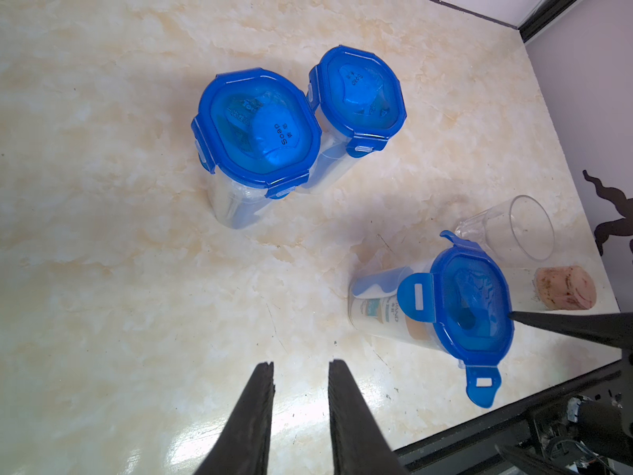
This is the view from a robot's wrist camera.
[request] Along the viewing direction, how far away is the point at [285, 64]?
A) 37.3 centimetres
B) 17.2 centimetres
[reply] A) 37.3 centimetres
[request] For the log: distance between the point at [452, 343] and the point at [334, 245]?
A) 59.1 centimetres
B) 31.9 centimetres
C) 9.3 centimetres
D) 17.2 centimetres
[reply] D) 17.2 centimetres
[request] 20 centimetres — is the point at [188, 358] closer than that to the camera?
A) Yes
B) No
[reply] B) No
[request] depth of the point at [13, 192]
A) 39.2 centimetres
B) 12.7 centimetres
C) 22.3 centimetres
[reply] C) 22.3 centimetres
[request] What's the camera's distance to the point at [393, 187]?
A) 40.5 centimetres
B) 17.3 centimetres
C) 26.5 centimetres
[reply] A) 40.5 centimetres
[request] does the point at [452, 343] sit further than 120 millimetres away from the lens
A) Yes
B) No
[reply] A) Yes
